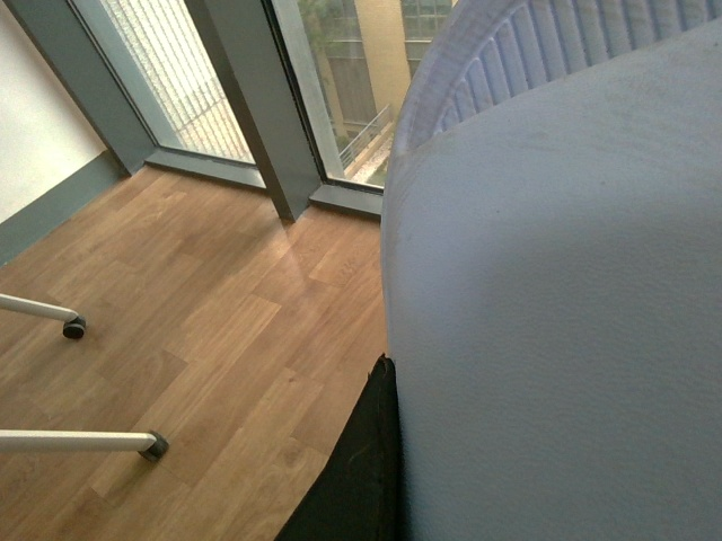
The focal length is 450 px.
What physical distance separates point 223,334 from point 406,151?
3.151 feet

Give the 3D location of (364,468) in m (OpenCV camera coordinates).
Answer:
(0.001, 0.029, 0.068)

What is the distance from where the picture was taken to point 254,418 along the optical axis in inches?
32.80

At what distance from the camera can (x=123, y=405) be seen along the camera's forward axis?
3.039 ft

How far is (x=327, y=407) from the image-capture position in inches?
32.12

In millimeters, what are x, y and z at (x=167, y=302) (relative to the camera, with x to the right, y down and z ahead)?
(-470, 63, 1099)

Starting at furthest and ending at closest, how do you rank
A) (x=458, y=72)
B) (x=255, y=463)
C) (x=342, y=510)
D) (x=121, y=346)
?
1. (x=121, y=346)
2. (x=255, y=463)
3. (x=458, y=72)
4. (x=342, y=510)

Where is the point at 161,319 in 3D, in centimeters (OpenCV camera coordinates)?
(-47.0, 10.1, 106.6)

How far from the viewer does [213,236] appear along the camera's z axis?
124.4cm

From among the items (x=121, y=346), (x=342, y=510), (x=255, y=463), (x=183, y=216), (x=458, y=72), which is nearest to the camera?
(x=342, y=510)

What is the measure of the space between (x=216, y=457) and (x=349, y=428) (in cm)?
82.5

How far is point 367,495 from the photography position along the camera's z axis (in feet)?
0.213

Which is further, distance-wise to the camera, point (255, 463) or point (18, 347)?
point (18, 347)

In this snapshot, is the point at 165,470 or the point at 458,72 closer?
the point at 458,72

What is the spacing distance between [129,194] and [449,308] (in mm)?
1667

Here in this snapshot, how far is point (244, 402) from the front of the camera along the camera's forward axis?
2.826ft

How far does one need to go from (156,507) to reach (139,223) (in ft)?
2.936

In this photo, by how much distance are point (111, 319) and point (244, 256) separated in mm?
359

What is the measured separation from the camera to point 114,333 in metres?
1.069

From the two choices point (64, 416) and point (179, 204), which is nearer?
point (64, 416)

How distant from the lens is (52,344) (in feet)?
3.598

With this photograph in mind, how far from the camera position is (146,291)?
1.143 meters
